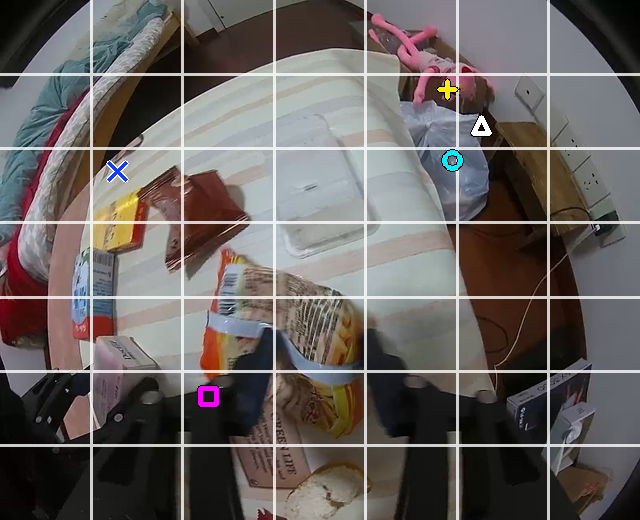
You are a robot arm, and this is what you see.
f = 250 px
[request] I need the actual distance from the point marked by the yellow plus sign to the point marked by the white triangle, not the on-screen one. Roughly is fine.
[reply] roughly 0.19 m
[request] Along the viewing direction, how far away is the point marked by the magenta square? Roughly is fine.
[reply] roughly 0.07 m
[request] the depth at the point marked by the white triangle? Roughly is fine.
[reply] roughly 0.52 m
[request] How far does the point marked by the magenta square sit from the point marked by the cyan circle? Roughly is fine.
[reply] roughly 0.64 m
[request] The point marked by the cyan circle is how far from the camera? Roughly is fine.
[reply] roughly 0.50 m
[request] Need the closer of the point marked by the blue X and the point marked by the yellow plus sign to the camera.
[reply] the point marked by the blue X
